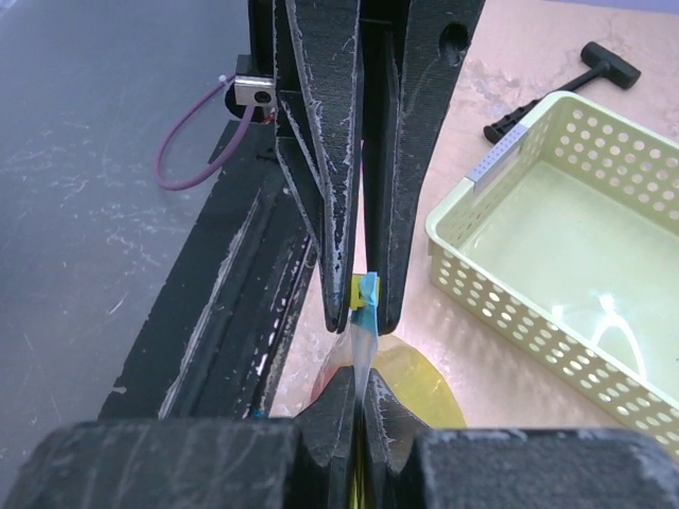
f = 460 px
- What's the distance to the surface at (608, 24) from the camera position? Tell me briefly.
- The surface at (608, 24) sits about 58.2 cm away.
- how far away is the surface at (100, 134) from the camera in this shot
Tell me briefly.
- Somewhere near 52.0 cm.
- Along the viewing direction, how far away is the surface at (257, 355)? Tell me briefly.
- Estimated at 38.3 cm.
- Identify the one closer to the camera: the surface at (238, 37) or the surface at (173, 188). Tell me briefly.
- Going with the surface at (173, 188).
